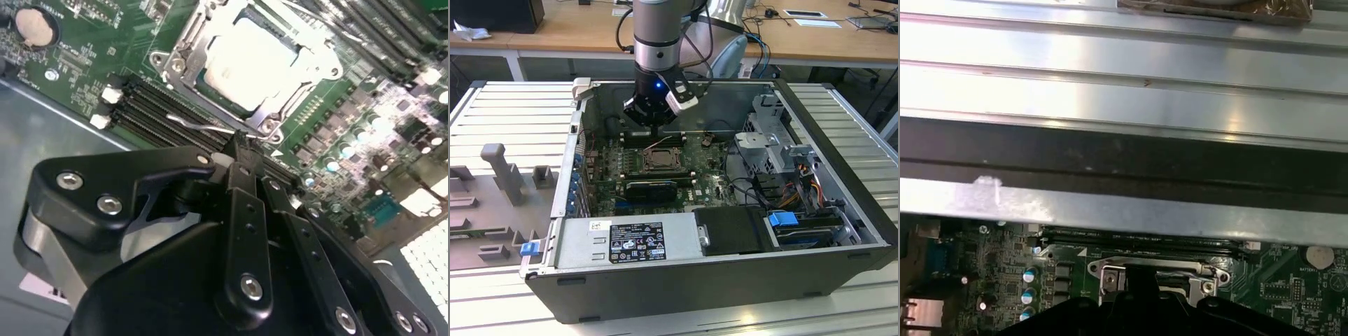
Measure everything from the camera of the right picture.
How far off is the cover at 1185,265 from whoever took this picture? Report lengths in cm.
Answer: 19.9 cm
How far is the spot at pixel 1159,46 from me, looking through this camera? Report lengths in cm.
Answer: 23.0 cm
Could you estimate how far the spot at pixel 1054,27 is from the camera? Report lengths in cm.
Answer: 22.9 cm
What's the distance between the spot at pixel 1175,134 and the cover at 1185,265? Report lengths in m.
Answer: 0.103 m
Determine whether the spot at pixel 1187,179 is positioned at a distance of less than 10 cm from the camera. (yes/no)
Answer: yes
